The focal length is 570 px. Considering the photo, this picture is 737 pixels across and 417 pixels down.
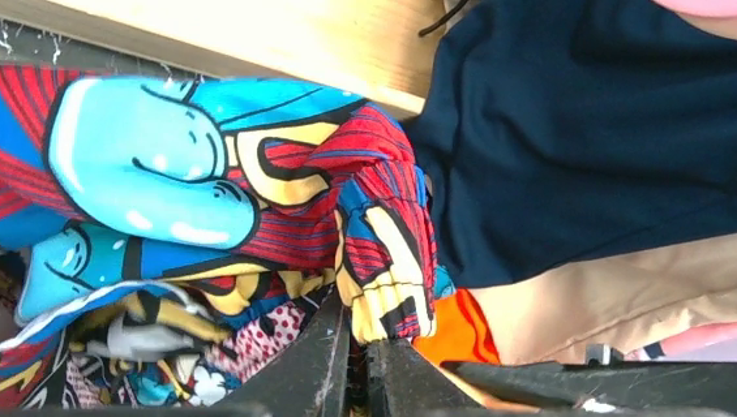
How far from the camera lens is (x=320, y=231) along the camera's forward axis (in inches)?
5.44

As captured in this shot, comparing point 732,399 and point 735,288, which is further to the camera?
point 735,288

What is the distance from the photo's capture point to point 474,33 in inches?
20.89

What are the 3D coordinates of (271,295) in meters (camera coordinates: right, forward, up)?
(-0.026, 0.150, -0.023)

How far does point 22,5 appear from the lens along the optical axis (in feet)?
1.216

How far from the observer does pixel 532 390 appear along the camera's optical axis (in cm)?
18.9

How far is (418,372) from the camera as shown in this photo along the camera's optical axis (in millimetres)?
87

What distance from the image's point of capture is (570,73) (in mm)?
505

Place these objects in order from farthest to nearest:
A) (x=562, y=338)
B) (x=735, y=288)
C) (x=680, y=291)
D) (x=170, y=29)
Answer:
(x=562, y=338) > (x=680, y=291) > (x=735, y=288) > (x=170, y=29)

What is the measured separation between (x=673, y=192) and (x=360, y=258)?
40.1cm

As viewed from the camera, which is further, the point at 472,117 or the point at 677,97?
the point at 472,117

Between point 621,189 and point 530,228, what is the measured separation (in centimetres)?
9.2

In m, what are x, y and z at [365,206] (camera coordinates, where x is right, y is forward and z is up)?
(-0.001, 0.122, 0.000)

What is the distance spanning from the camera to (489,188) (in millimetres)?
559

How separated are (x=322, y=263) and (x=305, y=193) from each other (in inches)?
0.77

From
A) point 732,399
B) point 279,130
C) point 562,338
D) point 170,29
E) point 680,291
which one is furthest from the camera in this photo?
point 562,338

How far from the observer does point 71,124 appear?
0.124 metres

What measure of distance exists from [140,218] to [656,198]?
16.79 inches

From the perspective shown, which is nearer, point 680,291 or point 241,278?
point 241,278

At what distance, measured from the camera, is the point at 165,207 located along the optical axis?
0.128 meters

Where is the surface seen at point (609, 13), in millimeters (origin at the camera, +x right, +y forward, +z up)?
(191, 450, 154)

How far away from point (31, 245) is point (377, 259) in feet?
0.296

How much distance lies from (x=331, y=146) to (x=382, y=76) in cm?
44.6
